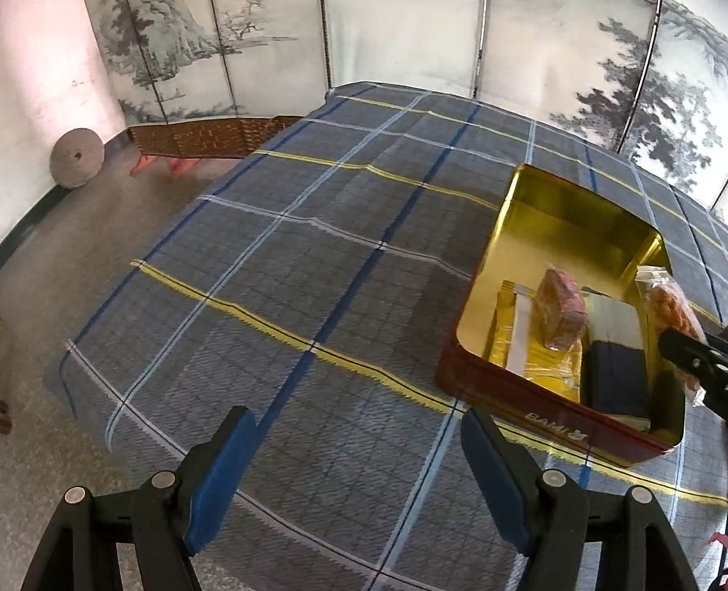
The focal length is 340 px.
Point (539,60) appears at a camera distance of 0.70m.
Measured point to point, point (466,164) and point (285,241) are 0.24m apart.
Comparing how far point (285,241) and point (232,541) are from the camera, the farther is point (285,241).
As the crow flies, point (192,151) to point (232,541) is 1.86m.
